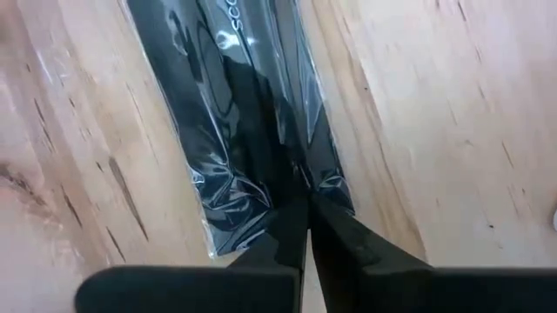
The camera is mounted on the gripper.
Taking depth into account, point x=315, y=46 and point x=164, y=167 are 7.4 cm apart.
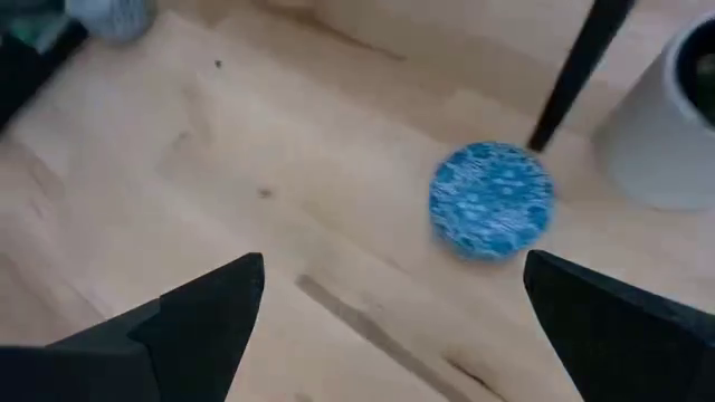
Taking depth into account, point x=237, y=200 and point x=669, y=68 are 25.3 cm apart.
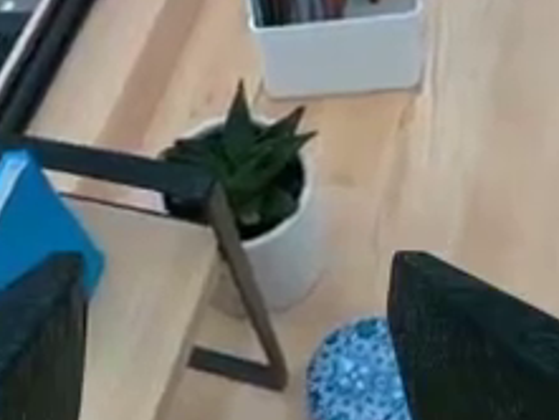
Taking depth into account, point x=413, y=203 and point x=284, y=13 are 12.6 cm apart.
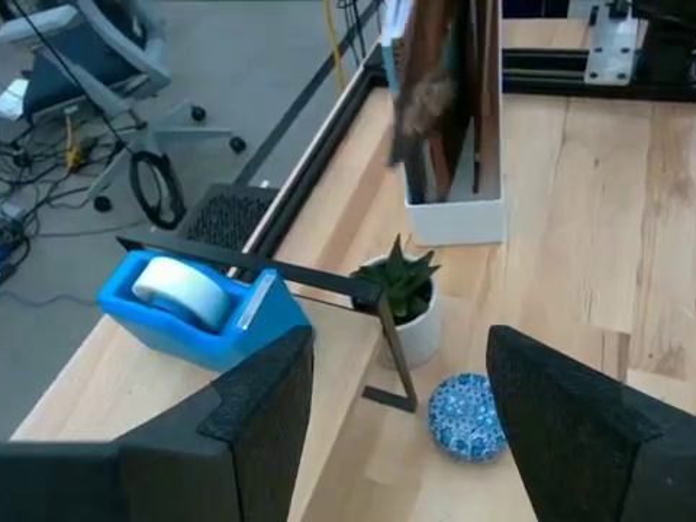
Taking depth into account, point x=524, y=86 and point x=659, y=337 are 36.8 cm apart.
